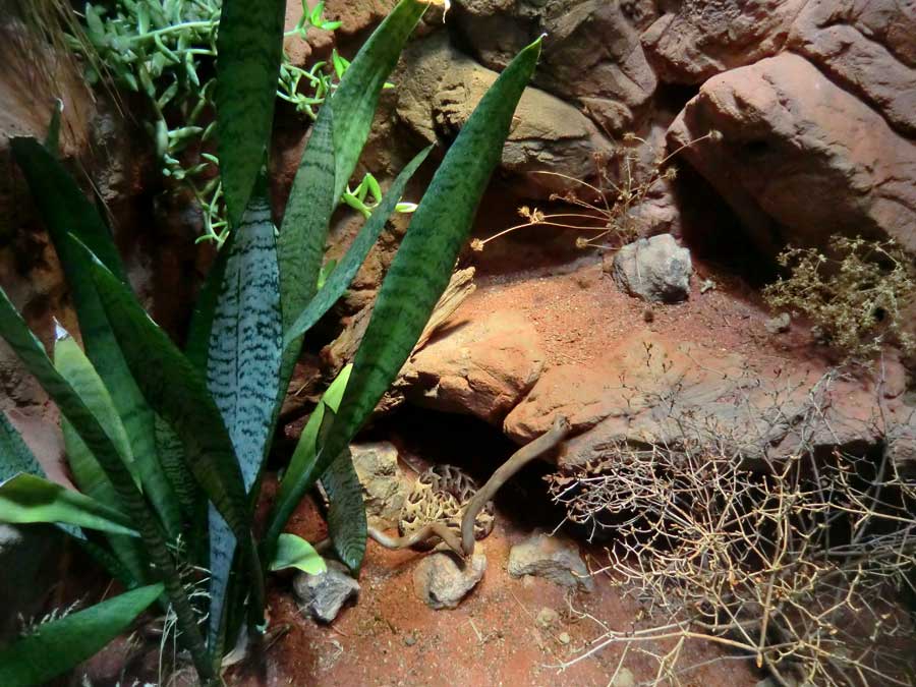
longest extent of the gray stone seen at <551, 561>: 10 centimetres
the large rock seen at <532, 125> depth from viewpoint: 107 centimetres
